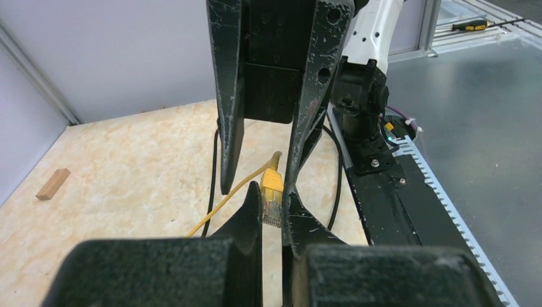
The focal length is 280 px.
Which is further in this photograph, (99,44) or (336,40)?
(99,44)

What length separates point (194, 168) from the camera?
1.812 feet

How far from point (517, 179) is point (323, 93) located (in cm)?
41.6

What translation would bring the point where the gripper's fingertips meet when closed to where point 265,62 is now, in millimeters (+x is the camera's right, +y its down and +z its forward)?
(-7, -81, 37)

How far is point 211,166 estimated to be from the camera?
548mm

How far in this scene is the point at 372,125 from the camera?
0.481m

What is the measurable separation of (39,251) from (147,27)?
1.718 feet

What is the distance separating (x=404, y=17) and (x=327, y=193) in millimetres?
523

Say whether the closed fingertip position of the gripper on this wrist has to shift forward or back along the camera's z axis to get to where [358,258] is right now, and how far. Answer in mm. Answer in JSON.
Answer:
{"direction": "back", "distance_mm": 116}

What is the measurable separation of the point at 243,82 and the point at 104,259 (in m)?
0.161

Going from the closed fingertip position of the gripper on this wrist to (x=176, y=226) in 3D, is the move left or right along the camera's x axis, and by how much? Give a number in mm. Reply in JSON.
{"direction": "left", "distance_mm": 165}

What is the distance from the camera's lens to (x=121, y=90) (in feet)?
2.558

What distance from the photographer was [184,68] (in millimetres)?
747

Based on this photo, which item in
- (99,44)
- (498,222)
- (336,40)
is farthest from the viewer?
(99,44)

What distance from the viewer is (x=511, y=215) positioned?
0.368m

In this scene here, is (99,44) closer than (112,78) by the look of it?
Yes

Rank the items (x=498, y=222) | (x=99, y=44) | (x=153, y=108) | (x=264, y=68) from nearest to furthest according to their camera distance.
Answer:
(x=264, y=68) < (x=498, y=222) < (x=99, y=44) < (x=153, y=108)

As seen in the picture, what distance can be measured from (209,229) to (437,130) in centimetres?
44.4

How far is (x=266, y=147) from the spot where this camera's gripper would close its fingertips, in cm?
41.4

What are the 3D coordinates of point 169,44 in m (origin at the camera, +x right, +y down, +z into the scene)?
(-0.270, -0.278, 0.700)

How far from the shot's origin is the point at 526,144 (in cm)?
44.8

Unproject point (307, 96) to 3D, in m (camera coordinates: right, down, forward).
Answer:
(0.019, -0.034, 0.164)

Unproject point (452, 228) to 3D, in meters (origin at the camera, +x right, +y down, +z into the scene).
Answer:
(0.236, 0.100, 0.366)

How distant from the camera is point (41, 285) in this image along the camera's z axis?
420 mm

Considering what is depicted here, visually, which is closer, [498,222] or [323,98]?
[323,98]

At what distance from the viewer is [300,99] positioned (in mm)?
167

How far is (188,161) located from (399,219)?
0.407 metres
